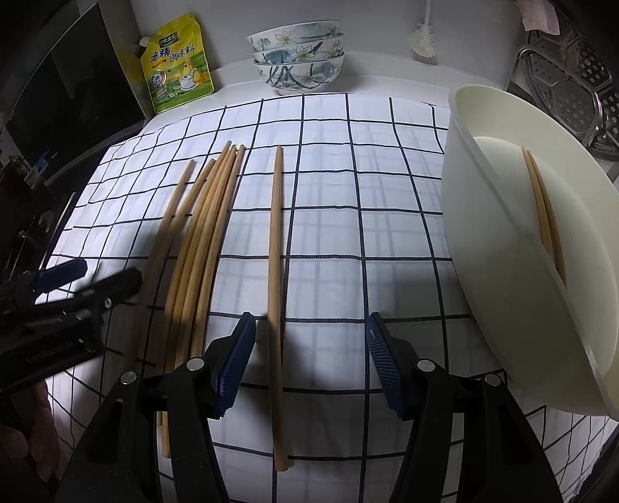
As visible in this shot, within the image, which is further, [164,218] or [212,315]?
[164,218]

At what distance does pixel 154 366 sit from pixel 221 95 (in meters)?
0.379

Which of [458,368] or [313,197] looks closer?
[458,368]

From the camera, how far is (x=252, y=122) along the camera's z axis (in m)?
0.215

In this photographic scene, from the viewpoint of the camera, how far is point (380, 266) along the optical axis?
14.0cm

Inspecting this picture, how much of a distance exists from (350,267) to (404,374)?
7.8 centimetres

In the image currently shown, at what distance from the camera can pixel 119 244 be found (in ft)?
0.539

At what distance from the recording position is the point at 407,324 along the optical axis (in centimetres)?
12.3

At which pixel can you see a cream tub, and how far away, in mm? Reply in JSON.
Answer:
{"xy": [503, 216], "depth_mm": 64}

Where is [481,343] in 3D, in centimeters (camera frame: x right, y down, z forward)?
(10.4, 4.8, 11.2)

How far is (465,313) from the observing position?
0.121m

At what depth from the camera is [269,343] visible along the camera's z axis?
4.79 inches

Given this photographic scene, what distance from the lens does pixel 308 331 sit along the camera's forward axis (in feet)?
0.410

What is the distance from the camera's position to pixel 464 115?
13.4 centimetres

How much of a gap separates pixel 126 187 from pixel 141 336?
18.2 cm

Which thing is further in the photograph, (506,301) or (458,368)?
(458,368)

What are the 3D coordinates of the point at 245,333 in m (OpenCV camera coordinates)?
(-0.030, 0.032, 0.103)

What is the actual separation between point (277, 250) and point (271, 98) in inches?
7.56

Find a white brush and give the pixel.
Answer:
(423,37)
